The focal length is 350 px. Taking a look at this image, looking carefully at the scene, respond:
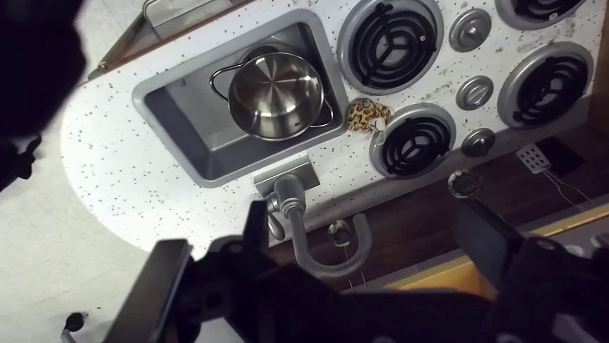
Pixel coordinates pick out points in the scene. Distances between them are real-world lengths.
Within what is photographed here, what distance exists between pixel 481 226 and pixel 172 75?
1.306 feet

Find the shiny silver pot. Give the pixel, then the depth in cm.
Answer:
(276,95), 48.9 cm

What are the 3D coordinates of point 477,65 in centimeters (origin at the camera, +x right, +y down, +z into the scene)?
(23.9, -14.8, 48.3)

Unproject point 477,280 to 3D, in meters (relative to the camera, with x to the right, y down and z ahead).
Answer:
(0.159, 0.099, 0.321)

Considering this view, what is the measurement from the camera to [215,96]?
51.2cm

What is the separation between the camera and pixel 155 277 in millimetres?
98

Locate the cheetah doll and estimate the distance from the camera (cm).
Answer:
(364, 116), 47.8 cm

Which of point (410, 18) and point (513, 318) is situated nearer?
point (513, 318)

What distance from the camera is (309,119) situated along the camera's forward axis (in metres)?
0.502

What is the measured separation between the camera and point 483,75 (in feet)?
1.618

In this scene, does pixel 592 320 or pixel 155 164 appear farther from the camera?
pixel 155 164

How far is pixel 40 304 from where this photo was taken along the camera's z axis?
1.495 meters

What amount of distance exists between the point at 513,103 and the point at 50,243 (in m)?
1.519

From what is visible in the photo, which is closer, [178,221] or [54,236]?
[178,221]

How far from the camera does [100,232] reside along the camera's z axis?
1.289 m

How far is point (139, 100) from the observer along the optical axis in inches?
17.24

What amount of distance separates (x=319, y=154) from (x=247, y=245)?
425mm

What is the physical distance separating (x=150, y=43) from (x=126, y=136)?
0.430 feet

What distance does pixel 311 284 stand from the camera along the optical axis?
8.9cm

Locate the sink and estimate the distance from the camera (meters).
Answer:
(191,116), 0.539 meters
